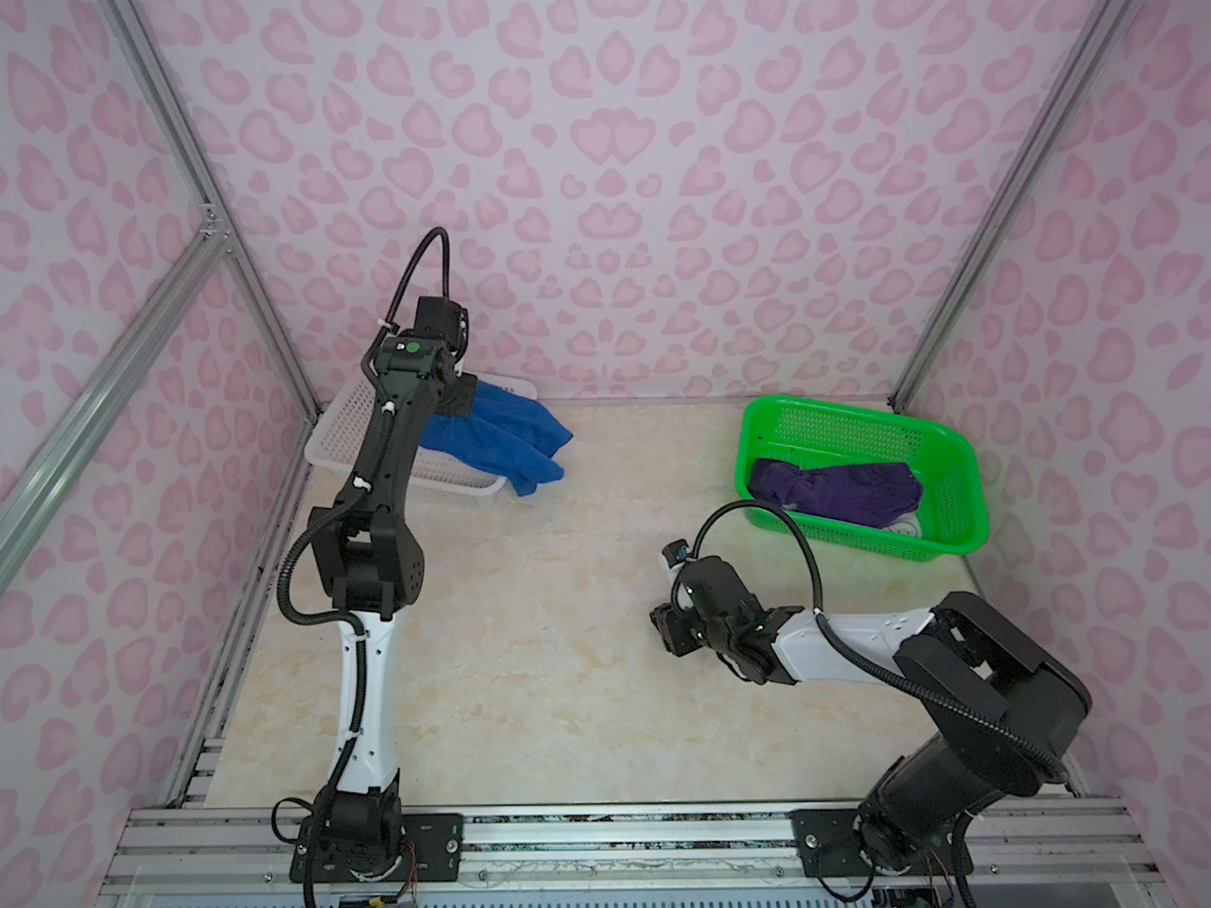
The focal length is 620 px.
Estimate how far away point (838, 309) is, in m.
1.108
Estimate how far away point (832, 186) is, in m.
0.942
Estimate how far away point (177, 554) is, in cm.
88.5
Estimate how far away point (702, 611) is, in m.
0.746
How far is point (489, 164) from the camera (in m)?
0.915
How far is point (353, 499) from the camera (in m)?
0.608
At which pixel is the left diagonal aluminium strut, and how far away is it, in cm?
(197, 254), 88.1 cm
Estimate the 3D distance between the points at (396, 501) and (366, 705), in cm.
21.8
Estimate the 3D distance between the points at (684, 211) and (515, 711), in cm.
79.0
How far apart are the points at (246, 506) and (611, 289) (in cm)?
73.1
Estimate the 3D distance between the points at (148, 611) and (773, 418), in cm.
99.9
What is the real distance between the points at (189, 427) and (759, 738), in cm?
92.2
